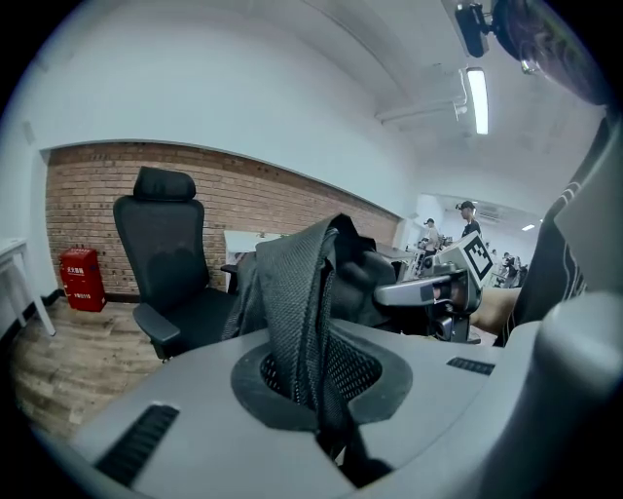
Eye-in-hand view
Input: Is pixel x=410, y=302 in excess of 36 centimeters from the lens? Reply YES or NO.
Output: NO.
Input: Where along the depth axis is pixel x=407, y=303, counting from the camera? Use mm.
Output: Looks like 156 millimeters.
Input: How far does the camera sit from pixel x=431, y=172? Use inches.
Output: I'd estimate 102.0 inches.
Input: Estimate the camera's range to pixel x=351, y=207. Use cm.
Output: That's 212.9 centimeters.
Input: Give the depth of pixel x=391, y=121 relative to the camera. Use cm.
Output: It's roughly 172.5 centimeters from the lens.
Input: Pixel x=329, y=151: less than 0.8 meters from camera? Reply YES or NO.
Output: NO.
